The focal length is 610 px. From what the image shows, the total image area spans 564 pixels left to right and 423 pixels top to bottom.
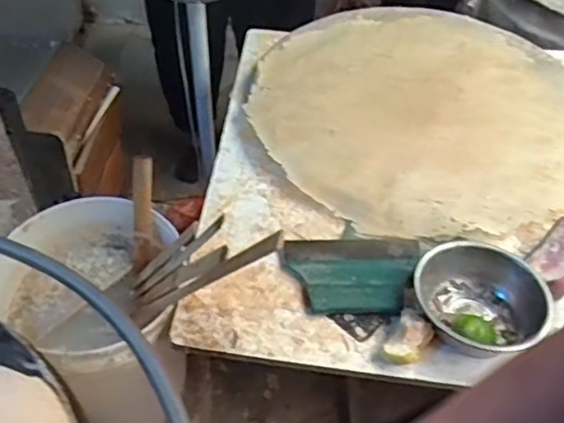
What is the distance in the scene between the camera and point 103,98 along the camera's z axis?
1.512 m

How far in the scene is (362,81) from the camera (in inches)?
45.70

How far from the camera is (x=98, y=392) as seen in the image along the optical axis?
1015 mm

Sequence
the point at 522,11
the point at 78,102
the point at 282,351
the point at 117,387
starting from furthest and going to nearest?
1. the point at 522,11
2. the point at 78,102
3. the point at 117,387
4. the point at 282,351

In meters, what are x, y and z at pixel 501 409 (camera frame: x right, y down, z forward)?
(0.140, 0.126, 0.410)

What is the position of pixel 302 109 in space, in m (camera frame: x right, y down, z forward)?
(0.037, -0.185, 1.099)

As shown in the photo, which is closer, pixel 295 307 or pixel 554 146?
pixel 295 307

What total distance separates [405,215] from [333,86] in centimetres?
33.8

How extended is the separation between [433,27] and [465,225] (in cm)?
51.8

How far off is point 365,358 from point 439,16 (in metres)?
0.803

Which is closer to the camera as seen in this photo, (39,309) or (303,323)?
(303,323)

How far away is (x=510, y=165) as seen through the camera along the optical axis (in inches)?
40.57

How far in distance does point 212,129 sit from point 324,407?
0.715 m

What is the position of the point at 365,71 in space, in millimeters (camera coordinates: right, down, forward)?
(164, -276, 1190)

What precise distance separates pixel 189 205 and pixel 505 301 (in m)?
1.093

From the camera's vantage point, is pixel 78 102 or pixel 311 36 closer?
pixel 311 36

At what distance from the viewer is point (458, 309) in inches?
34.06

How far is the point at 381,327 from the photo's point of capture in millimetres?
833

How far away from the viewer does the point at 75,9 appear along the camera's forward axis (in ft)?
7.611

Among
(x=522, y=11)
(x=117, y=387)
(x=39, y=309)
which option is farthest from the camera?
(x=522, y=11)

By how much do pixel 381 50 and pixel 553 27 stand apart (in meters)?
0.877

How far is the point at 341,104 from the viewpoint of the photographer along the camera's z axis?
44.07 inches

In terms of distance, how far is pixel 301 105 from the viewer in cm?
110.6
